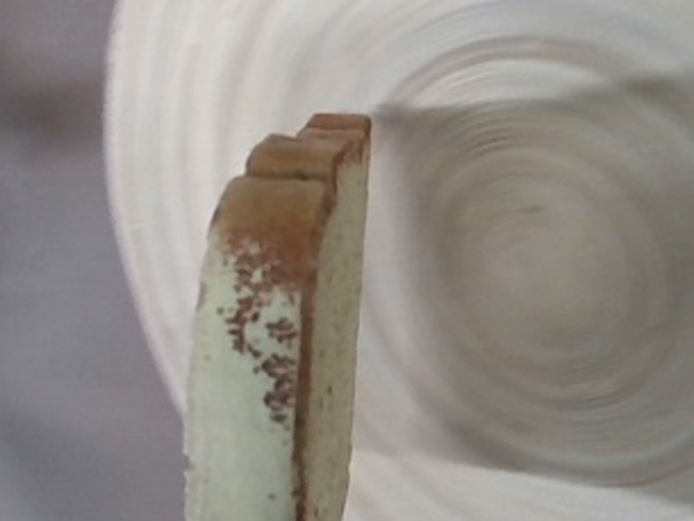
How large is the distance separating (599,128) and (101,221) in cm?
26.7

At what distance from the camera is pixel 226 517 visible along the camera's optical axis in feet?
0.41

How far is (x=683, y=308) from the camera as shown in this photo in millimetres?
217

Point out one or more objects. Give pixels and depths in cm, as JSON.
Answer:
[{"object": "toast", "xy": [274, 392], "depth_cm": 12.1}]

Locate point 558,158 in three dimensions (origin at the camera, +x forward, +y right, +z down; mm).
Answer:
(227, 54, -26)

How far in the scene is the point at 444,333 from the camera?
10.67 inches

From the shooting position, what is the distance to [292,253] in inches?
4.81

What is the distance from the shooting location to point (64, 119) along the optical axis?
0.41 meters

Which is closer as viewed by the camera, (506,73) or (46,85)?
(506,73)

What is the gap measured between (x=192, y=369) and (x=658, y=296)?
5.43 inches

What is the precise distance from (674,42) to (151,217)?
18.6 cm

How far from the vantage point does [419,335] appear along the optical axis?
0.28 meters

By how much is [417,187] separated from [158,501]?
0.959 feet

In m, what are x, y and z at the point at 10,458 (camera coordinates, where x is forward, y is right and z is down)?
(0.597, -0.233, 0.137)

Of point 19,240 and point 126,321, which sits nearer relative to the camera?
point 126,321

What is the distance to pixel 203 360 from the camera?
0.12 m

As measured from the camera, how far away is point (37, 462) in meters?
0.57

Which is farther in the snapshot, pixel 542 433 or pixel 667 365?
pixel 542 433
